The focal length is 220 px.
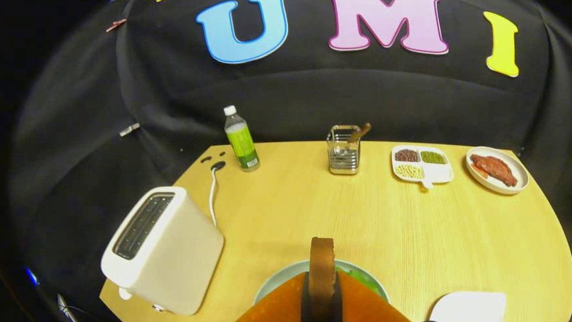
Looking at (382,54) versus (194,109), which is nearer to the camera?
(382,54)

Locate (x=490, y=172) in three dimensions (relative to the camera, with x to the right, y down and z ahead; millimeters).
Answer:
(501, 12, 359)

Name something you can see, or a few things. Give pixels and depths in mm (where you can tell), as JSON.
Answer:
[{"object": "metal utensil holder", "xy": [344, 150], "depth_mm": 479}, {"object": "white tray", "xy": [470, 319], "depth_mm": 130}, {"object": "cream toaster", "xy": [164, 249], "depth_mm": 236}, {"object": "wooden table", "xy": [399, 232], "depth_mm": 332}, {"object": "pale green plate", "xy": [280, 280]}, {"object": "green bottle", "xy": [241, 139], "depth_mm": 587}]

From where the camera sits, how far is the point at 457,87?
1.565ft

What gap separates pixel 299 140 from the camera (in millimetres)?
770

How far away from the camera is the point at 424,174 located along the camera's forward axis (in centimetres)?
42.3

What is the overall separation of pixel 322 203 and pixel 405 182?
20.4cm

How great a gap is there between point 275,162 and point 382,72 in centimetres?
44.4

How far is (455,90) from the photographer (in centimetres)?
48.3

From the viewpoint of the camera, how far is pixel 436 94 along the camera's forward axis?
0.517m

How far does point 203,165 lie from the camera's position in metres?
0.754

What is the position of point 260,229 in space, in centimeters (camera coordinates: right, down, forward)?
(-5.5, 15.8, 42.1)

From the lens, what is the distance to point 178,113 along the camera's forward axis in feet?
2.837

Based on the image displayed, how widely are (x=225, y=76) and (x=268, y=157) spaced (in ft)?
1.235

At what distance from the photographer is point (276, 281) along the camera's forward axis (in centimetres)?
27.8

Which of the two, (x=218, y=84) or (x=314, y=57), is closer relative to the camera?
(x=314, y=57)

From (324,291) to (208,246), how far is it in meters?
0.300

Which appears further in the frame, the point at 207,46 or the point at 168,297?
the point at 207,46
